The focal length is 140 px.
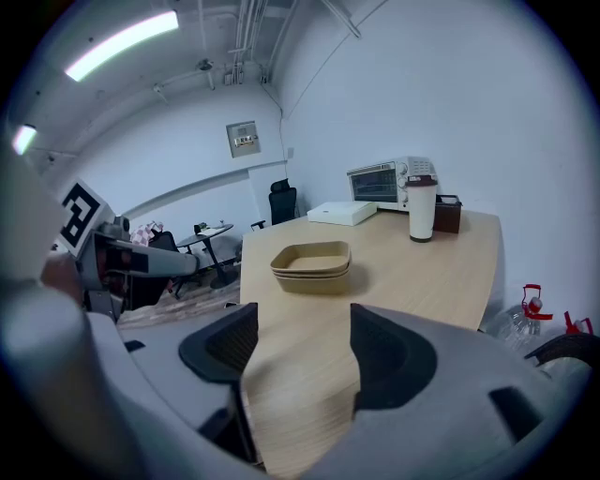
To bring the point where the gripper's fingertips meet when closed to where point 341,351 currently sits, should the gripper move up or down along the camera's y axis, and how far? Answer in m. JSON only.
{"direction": "down", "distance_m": 0.101}

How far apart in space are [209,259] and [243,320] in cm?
265.5

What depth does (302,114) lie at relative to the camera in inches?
58.86

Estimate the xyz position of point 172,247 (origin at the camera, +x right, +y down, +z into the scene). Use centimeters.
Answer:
(-162.8, 15.5, 143.3)

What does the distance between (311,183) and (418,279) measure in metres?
1.871

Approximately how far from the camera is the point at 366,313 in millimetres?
77

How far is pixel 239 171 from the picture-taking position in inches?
82.25

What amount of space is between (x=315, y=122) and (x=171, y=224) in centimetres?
258.7

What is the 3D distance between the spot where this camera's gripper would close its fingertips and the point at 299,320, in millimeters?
146

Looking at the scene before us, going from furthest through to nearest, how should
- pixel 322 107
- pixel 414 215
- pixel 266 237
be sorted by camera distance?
pixel 322 107, pixel 266 237, pixel 414 215

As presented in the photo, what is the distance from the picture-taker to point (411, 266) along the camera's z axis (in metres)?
0.271

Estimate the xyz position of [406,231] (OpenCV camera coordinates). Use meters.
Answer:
(0.377, -0.017, 0.441)

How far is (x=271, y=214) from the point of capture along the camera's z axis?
2210mm

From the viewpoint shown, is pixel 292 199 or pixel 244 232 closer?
pixel 292 199

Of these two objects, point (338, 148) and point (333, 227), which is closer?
point (333, 227)

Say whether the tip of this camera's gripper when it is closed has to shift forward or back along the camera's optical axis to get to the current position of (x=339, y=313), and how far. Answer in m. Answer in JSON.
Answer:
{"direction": "forward", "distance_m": 0.109}

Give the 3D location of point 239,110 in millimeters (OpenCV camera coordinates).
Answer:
(-1019, -2076, 1769)

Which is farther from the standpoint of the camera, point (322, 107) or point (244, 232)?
point (244, 232)

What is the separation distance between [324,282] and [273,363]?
0.154 metres

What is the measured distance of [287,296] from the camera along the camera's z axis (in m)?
0.282

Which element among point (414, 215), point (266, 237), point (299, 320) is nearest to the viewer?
point (299, 320)

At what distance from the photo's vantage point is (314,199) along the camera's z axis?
1972 millimetres

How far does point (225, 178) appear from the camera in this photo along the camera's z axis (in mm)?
2032

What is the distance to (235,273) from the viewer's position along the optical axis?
76.55 inches

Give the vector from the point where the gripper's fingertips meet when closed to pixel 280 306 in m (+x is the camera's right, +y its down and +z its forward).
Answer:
(-0.034, 0.086, 0.154)

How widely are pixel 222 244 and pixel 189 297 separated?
997 millimetres

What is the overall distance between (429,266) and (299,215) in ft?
7.855
